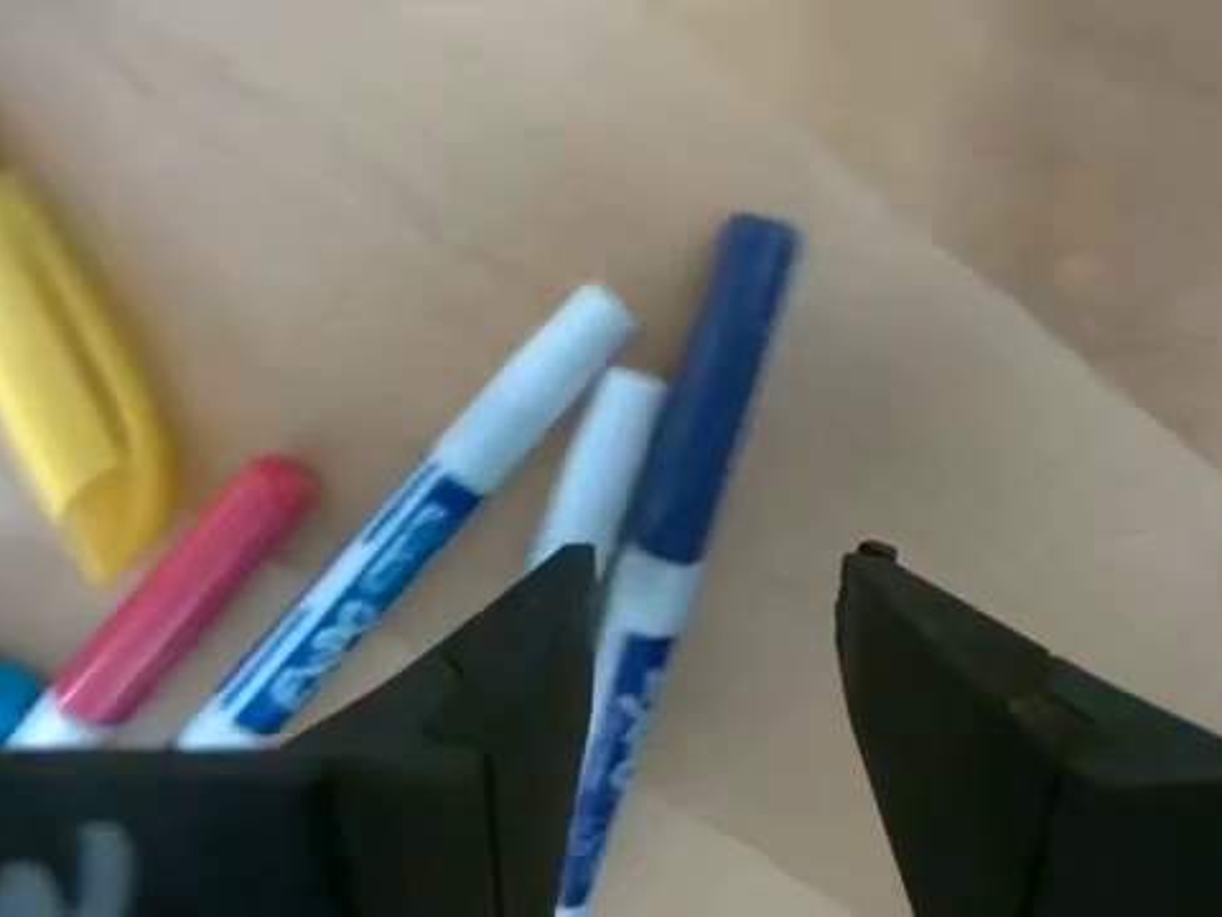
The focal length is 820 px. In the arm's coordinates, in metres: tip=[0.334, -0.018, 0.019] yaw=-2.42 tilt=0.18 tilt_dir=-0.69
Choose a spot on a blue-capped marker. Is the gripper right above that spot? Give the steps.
Blue-capped marker: at (703, 383)
Where the gripper would land: (724, 559)
Gap right in the image ≈ -0.004 m
Gap up in the image ≈ 0.027 m
Image right, in the arm's axes = (cos(yaw), sin(yaw)) = (cos(-2.42), sin(-2.42)) = (-0.751, -0.661)
Image up, in the arm's axes = (-sin(yaw), cos(yaw)) = (0.661, -0.751)
Move = gap right · image right + gap up · image up = -0.004 · (-0.751, -0.661) + 0.027 · (0.661, -0.751) = (0.021, -0.018) m
Target = tip + move = (0.334, -0.018) + (0.021, -0.018) = (0.355, -0.036) m
Distance to move = √(0.021² + (-0.018)²) = 0.028 m
Lined up (within 0.02 m)? 0.028 ≥ 0.02, so no
